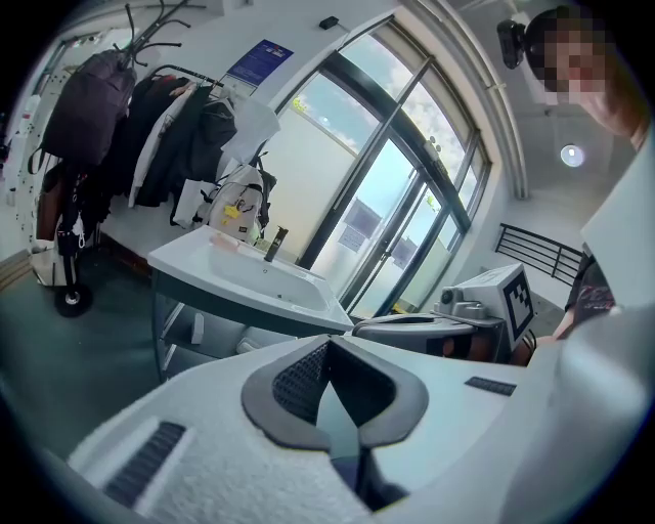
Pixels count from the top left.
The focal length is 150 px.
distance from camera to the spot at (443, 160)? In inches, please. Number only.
67.5
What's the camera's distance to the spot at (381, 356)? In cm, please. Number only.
7.5
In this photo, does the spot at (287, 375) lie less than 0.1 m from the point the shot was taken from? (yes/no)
Yes.
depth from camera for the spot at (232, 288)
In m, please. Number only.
0.394
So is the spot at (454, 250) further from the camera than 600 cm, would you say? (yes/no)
No.
